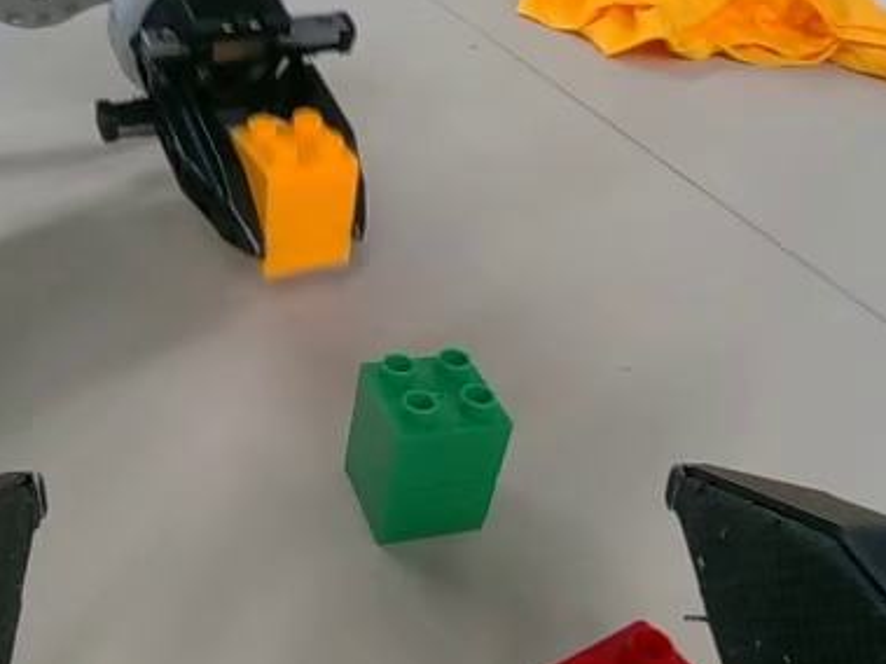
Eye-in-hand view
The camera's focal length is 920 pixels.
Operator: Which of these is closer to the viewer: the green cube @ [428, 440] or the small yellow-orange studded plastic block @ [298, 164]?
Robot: Closer: the green cube
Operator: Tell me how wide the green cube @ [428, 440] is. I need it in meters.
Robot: About 0.044 m, judging by the image.
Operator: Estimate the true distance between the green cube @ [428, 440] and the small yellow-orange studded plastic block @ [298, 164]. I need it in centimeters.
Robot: They're about 12.7 cm apart.
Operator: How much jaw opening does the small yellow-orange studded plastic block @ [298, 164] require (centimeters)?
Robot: Around 3.6 cm, I'd say.
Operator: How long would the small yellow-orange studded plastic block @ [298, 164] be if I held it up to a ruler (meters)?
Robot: close to 0.051 m
